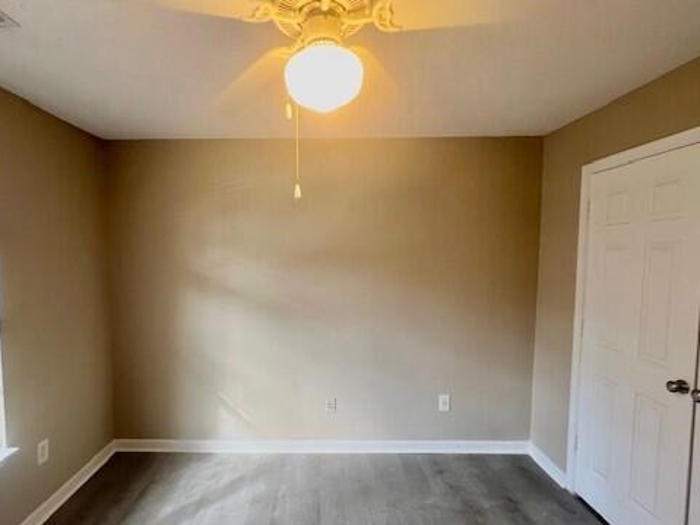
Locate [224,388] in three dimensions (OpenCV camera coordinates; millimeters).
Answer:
(-961, 956, 3115)

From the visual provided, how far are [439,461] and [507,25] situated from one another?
274 centimetres

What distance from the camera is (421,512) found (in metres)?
2.48

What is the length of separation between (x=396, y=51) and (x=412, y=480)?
8.36ft

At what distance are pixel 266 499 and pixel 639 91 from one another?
3.03 meters

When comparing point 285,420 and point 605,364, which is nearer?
point 605,364

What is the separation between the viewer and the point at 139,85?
2.05 m

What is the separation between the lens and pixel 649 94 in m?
2.24

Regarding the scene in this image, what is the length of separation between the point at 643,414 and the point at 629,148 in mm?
1358

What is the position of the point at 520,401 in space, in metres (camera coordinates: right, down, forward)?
(1.28, 1.06, 3.30)

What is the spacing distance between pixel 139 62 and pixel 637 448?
9.87ft

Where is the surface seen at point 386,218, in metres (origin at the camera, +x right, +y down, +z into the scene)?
(0.25, -0.32, 3.18)

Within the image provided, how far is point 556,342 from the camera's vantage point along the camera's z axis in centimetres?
302

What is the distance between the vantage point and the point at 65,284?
2500 millimetres

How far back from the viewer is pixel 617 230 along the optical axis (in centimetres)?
244

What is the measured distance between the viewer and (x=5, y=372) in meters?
1.98

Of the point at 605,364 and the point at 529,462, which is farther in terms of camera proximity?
the point at 529,462

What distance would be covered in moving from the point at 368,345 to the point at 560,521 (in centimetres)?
153

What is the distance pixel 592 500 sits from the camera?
2572 mm

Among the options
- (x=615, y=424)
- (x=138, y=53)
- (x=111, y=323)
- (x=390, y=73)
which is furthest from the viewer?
(x=111, y=323)

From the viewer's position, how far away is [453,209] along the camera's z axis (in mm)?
3215

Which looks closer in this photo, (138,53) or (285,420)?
(138,53)

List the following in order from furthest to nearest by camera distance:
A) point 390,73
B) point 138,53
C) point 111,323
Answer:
point 111,323 → point 390,73 → point 138,53
